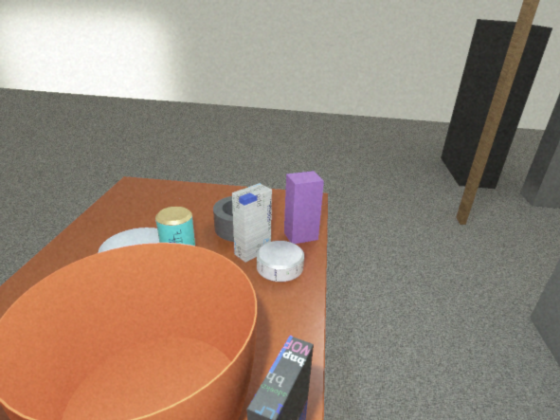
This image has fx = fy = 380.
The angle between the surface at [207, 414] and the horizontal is 87 degrees.
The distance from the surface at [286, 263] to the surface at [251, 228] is 0.091 meters.
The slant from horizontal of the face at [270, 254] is 0 degrees.
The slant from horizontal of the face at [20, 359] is 86 degrees.
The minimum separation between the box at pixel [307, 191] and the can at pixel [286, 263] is 0.038 meters.
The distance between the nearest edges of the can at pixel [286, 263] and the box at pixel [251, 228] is 0.012 meters.
